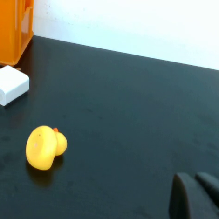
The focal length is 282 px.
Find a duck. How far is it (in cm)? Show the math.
Position in the image: (44, 147)
Edges: (29, 163), (58, 130)
Size in the image = sqrt((58 - 29)^2 + (163 - 130)^2) = 44 px
Physical size: about 5.4 cm
Depth = focal length * physical size / size in the image = 282 * 5.4 / 44 = 34.6 cm
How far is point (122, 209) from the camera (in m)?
0.32
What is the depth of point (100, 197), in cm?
33.1
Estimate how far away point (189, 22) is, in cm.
55.8
